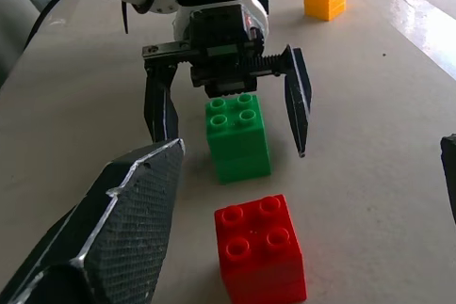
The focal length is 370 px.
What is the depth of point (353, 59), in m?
0.299
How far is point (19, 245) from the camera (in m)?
0.194
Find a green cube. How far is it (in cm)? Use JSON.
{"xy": [236, 133], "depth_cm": 19.9}
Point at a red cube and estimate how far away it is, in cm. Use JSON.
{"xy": [259, 248], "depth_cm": 14.2}
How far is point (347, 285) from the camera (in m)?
0.163
